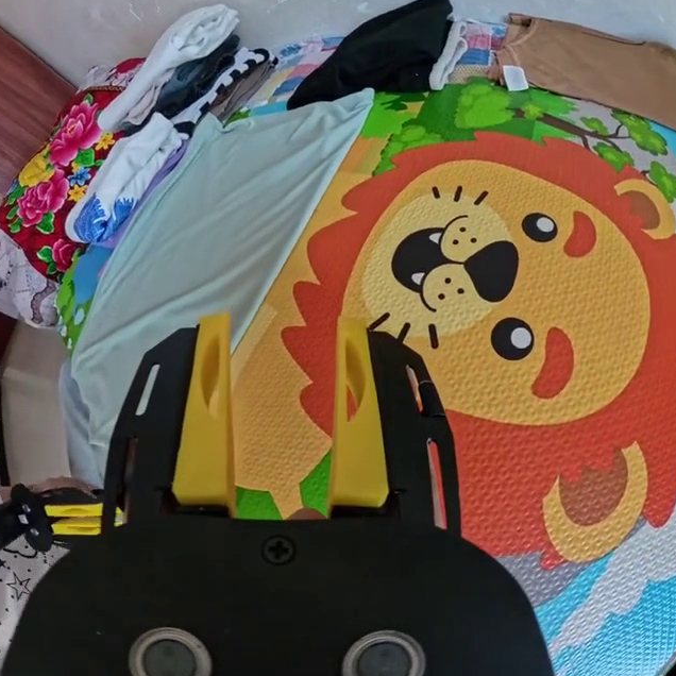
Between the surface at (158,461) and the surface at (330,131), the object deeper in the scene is the surface at (330,131).
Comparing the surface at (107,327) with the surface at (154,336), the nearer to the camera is the surface at (154,336).
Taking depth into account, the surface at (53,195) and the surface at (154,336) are 1.02m apart.
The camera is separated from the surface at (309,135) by 0.46m.
